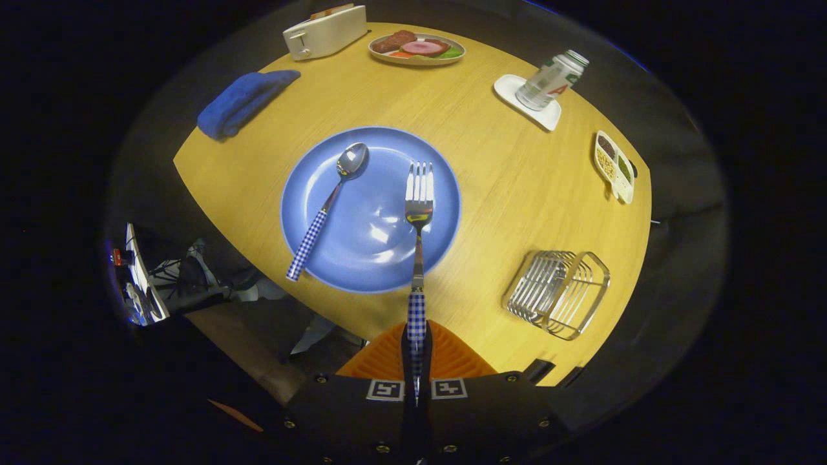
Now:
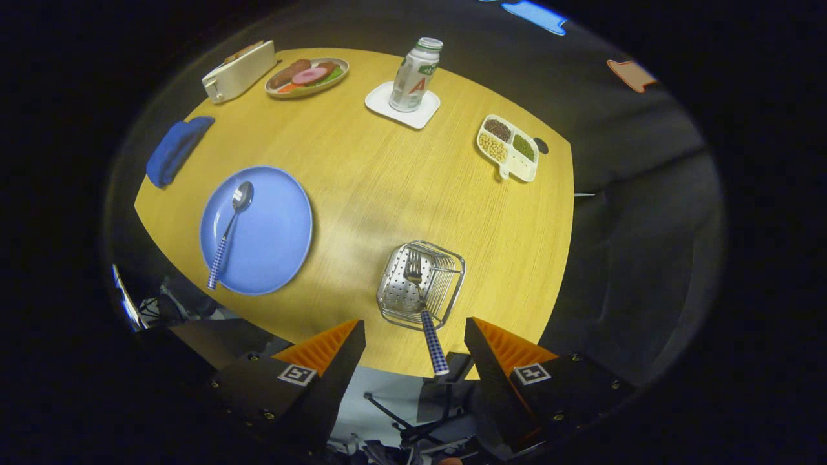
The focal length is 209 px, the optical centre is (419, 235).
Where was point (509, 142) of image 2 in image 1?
[615, 161]
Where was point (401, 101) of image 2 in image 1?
[534, 99]
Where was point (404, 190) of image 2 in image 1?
[541, 191]
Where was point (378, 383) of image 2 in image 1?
hidden
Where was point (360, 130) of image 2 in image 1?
[495, 116]
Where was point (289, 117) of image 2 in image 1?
[406, 83]
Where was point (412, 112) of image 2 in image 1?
[539, 112]
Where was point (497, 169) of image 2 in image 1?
[608, 187]
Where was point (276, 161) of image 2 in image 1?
[400, 126]
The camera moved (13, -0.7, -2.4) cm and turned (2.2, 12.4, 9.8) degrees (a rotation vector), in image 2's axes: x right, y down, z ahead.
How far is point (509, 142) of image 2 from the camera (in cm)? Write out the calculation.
In image 1: (615, 161)
Lens distortion: too large to triangulate
Estimated depth ≈ 37.9 cm
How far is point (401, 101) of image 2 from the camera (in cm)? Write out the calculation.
In image 1: (534, 99)
Lens distortion: too large to triangulate
Estimated depth ≈ 30.1 cm
